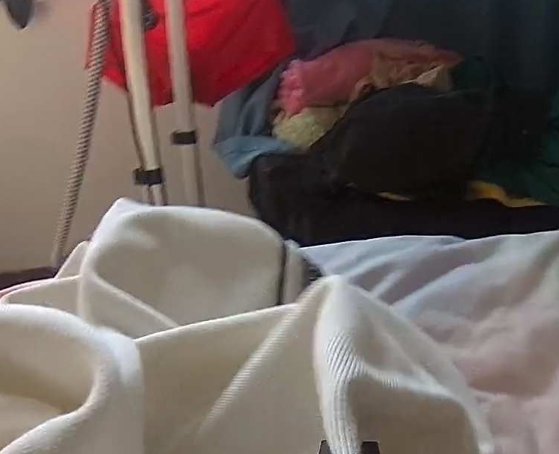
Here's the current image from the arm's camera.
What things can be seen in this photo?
Cream fabric, pale bedding, piled clothes, red cloth, white poles, a ribbed hose

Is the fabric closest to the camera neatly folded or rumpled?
It is rumpled, with loose folds and raised peaks.

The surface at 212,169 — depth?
1.32m from the camera.

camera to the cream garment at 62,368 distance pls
That's 0.16m.

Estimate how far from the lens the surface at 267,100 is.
1.19m or so.

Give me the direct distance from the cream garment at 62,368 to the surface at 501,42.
Approximately 1.44m.

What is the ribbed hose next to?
It is next to the white poles with black clamps.

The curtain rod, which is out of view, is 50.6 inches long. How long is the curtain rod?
50.6 inches

